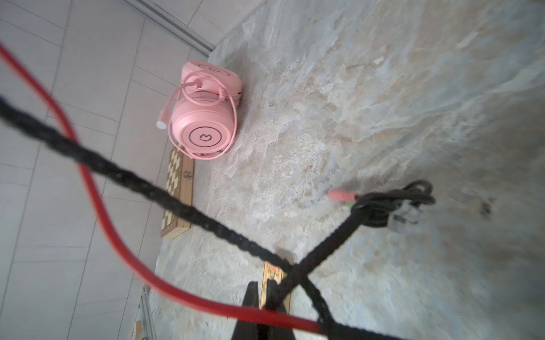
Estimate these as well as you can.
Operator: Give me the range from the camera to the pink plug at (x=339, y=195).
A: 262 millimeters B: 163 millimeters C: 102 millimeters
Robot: B
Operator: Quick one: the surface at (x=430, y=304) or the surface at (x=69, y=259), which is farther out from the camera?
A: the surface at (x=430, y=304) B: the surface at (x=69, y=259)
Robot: B
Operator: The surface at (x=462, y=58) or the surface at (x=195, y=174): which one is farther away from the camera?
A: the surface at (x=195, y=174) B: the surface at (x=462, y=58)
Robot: A
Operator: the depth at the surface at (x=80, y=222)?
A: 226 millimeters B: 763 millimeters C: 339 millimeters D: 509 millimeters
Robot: D
